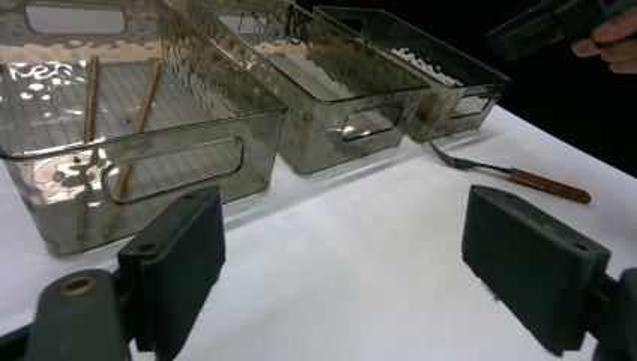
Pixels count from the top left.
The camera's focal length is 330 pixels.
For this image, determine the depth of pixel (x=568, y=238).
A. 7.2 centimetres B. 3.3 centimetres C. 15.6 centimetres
A
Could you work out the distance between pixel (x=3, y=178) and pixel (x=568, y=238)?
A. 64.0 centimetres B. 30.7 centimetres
B
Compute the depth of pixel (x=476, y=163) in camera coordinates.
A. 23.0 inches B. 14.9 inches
B
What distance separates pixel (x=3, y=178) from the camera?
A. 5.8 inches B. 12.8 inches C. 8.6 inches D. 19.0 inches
C
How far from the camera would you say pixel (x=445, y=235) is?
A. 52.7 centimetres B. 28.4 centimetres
B
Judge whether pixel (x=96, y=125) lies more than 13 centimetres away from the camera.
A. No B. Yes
B
